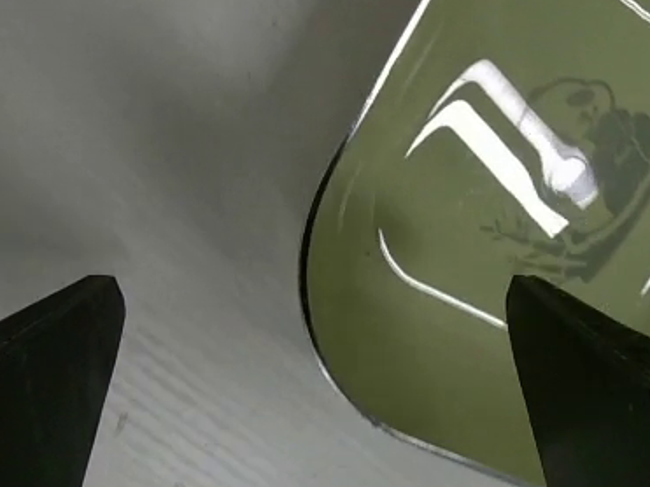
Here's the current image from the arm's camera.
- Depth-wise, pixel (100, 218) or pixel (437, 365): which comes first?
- Going with pixel (100, 218).
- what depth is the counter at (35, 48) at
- Roughly 14.2 centimetres.
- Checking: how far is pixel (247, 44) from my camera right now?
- The camera is 15.1 centimetres from pixel (247, 44).
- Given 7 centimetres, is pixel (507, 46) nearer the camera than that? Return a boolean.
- false
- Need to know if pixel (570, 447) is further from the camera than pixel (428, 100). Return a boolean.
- false
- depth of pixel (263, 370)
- That's 17.8 centimetres.
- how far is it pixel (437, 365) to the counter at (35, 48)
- approx 12.5 centimetres
